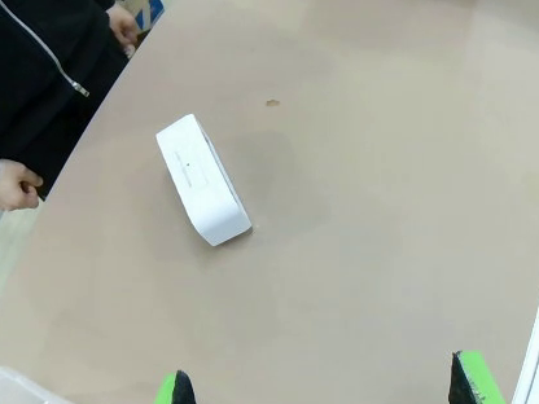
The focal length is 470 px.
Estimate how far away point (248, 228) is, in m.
0.505
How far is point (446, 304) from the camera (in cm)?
45.1
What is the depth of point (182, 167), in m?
0.461
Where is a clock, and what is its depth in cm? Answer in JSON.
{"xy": [204, 179], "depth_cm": 45.3}
